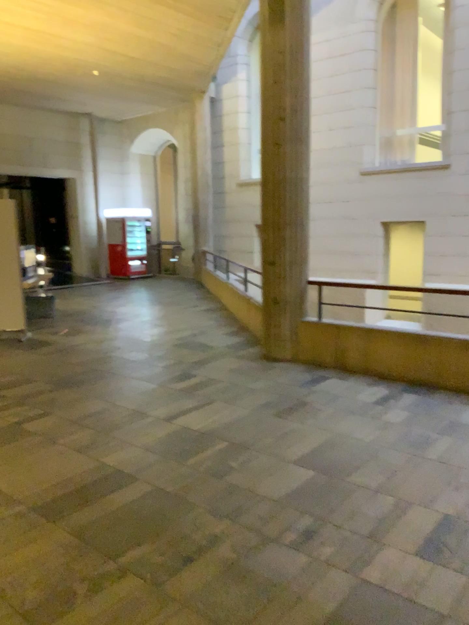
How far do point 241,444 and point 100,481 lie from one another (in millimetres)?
1013

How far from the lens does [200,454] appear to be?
3557 mm

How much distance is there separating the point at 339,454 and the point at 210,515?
110 centimetres

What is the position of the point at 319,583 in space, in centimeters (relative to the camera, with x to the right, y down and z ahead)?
(37, 120, 225)

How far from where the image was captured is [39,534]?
2.63m

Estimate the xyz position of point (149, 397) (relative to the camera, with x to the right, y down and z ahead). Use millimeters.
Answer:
(-754, 825, 4668)

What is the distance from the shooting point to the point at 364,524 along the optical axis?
269cm

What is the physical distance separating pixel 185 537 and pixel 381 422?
6.55 feet

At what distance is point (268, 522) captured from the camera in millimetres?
2727

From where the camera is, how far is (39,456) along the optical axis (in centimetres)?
354

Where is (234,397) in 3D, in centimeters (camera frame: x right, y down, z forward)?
(1, 82, 466)

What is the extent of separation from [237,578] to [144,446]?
153cm

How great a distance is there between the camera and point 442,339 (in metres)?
4.88

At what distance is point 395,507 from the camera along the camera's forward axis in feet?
9.32

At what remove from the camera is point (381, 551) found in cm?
246

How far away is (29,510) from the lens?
2867mm
